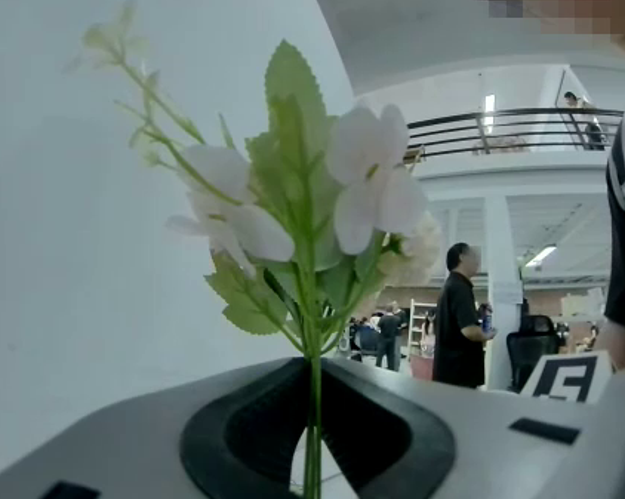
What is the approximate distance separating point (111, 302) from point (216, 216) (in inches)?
8.45

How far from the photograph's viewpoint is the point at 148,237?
8.86 inches

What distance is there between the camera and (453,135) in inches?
105.56

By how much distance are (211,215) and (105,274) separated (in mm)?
206

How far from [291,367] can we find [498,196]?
276.6 centimetres

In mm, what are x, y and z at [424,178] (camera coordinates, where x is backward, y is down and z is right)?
(-2461, -852, 1353)

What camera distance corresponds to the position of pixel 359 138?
8.1cm

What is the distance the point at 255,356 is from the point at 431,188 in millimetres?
2685

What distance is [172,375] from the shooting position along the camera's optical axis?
9.35 inches

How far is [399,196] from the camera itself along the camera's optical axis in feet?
0.290

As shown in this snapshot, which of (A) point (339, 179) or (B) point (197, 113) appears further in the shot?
(B) point (197, 113)

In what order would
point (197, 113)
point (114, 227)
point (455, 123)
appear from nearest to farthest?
1. point (114, 227)
2. point (197, 113)
3. point (455, 123)

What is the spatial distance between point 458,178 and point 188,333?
2848mm

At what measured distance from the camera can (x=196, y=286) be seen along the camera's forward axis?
0.280m

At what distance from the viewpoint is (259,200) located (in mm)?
85

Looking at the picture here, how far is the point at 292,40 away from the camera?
48.0 cm

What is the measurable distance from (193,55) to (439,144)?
3410mm

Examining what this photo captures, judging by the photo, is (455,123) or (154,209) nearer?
(154,209)

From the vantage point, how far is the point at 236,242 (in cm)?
9.0

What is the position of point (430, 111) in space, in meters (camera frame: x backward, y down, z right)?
(-3.440, -2.525, 2.188)

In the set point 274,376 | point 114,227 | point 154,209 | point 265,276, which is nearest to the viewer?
point 274,376

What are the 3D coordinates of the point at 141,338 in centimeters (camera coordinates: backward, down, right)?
(-21.0, 10.5, -19.8)

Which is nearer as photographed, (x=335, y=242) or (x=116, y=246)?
(x=335, y=242)
